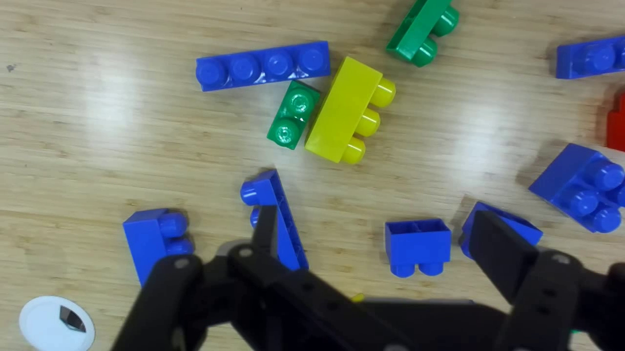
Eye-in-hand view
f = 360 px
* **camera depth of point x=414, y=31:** 31.7 centimetres
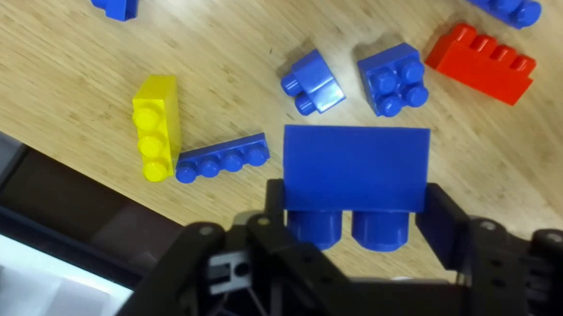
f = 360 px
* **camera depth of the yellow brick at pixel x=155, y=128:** 37.7 centimetres
